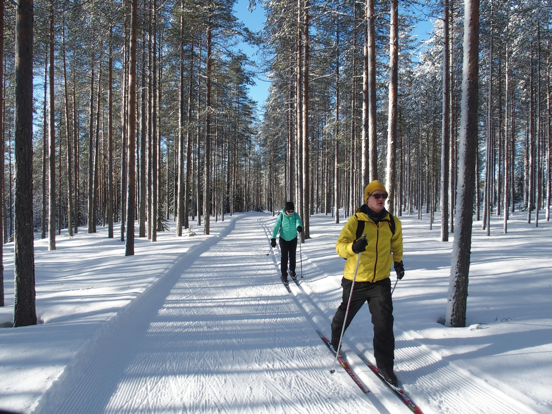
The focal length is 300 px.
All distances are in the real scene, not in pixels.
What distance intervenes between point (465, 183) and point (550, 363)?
2.42 m

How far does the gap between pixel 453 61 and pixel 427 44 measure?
252 cm

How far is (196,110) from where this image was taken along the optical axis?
1964 centimetres

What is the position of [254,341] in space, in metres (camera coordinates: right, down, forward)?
(-0.31, 1.91, 4.26)

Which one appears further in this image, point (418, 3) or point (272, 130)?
point (272, 130)

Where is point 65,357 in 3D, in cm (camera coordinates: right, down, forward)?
(-249, 178, 354)

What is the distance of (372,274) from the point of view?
339 centimetres

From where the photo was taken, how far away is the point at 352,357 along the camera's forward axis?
12.3 ft

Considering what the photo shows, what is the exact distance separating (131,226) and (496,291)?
11060 mm

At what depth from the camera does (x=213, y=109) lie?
54.2 ft

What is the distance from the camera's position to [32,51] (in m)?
5.15

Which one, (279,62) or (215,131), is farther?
(215,131)

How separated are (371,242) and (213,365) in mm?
2392

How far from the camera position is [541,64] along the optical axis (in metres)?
20.5

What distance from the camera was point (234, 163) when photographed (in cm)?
4162

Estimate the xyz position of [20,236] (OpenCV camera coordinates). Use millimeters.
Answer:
(-4254, 496, 4988)

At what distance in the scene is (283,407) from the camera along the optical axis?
9.38 feet

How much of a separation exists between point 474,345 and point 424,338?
1.96 feet

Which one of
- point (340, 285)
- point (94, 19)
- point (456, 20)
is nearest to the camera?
point (340, 285)

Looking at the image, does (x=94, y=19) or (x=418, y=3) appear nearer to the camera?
(x=418, y=3)

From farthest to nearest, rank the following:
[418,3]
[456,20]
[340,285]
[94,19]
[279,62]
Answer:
[456,20], [279,62], [94,19], [418,3], [340,285]

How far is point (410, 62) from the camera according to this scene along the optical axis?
1867 centimetres

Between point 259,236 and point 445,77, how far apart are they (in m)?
12.0
